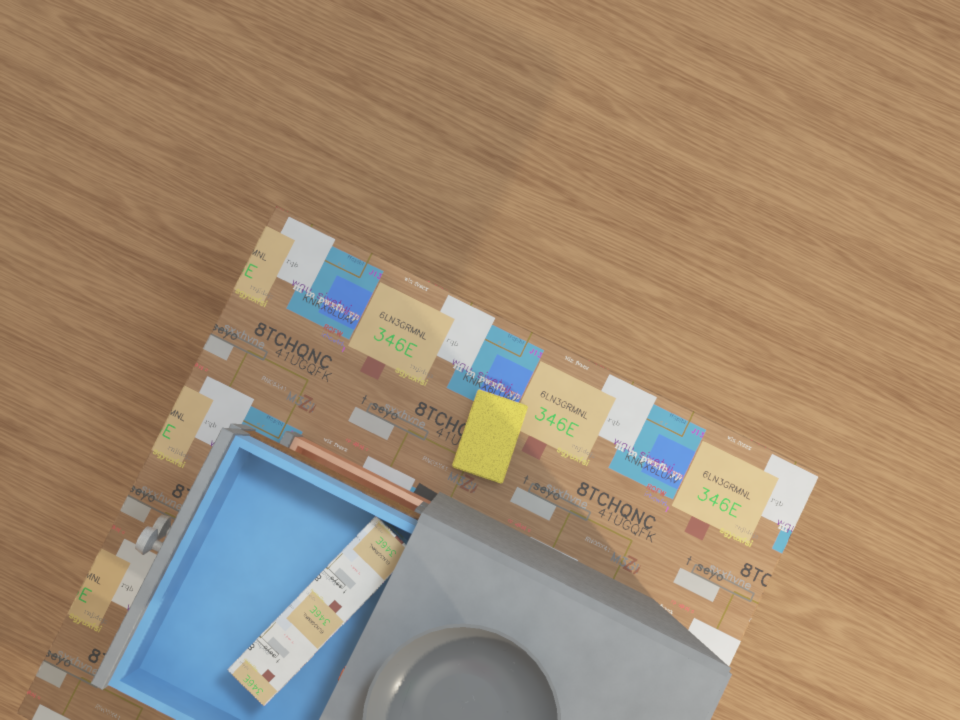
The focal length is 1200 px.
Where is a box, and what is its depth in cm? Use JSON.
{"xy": [319, 610], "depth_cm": 113.6}
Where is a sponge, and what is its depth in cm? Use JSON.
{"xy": [490, 436], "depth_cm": 154.8}
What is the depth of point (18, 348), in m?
2.278
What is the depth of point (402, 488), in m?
1.534
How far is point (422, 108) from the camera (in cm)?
231.0
